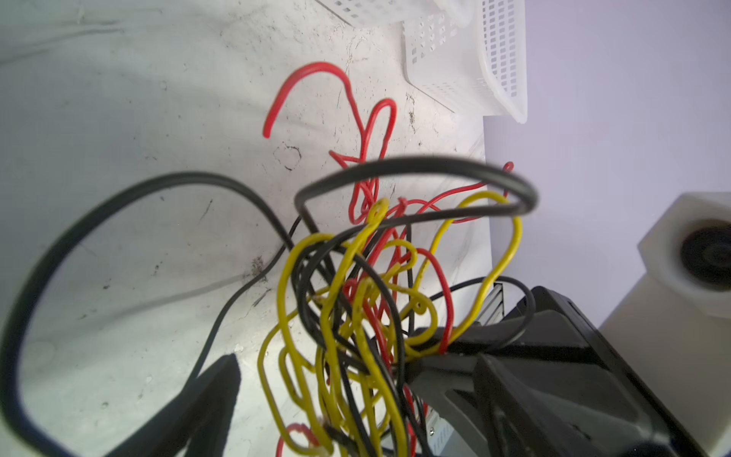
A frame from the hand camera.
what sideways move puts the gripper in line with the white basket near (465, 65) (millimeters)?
right 114
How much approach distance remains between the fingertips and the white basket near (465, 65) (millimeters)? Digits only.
244
